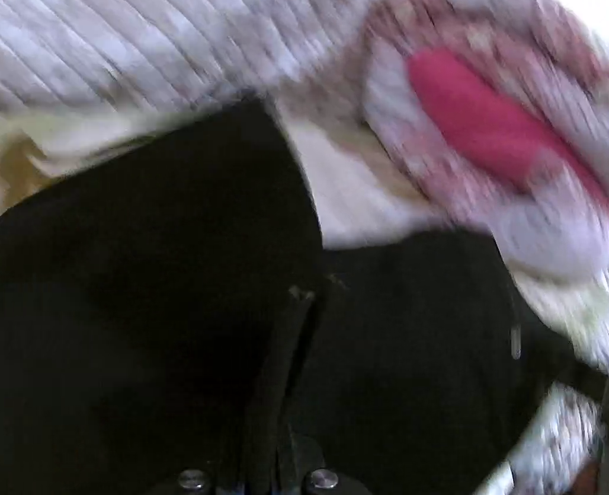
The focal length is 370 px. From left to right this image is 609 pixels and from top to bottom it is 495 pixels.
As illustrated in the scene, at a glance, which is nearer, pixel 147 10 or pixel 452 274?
pixel 452 274

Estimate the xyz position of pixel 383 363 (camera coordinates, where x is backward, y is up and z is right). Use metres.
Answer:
(-0.197, -0.064, 0.046)

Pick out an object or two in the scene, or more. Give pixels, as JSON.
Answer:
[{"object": "black pants", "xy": [141, 284]}]

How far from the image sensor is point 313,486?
0.065 meters

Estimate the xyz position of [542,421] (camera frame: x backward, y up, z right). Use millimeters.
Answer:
(-231, -130, 206)

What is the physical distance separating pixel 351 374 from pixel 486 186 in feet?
1.218

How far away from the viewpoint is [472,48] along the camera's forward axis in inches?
16.47

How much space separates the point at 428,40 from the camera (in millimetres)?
469

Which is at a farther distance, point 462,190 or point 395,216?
point 462,190

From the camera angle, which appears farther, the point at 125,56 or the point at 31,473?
the point at 125,56

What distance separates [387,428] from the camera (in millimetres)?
165

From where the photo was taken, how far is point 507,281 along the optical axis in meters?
0.297

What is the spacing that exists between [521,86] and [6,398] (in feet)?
1.889

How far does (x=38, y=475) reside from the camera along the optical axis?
86 millimetres

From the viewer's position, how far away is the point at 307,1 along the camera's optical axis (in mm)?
444

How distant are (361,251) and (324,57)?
362 millimetres

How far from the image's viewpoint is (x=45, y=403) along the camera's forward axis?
0.106 meters

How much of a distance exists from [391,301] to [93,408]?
0.632 ft
